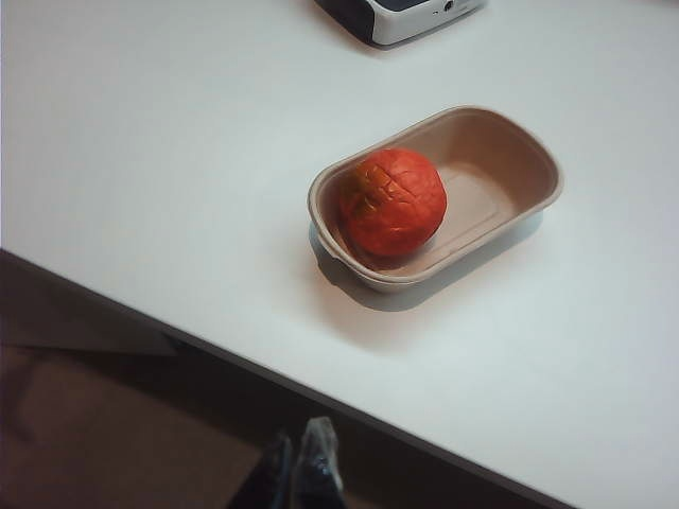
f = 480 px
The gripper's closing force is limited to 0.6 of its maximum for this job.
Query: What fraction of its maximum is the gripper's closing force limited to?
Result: The closing force is limited to 0.6 of its maximum.
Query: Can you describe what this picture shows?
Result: A round, wrinkled orange-red object sits in a tan container on a white tabletop, with part of a white and dark device at the top edge.
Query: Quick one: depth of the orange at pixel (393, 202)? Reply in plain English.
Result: The orange at pixel (393, 202) has a depth from the camera of 31.0 centimeters.
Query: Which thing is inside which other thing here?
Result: The round orange-red object is in the tan container.
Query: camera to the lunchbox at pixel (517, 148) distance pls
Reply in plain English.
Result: The range from the camera to the lunchbox at pixel (517, 148) is 38.5 centimeters.
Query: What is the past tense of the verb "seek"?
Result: Sought
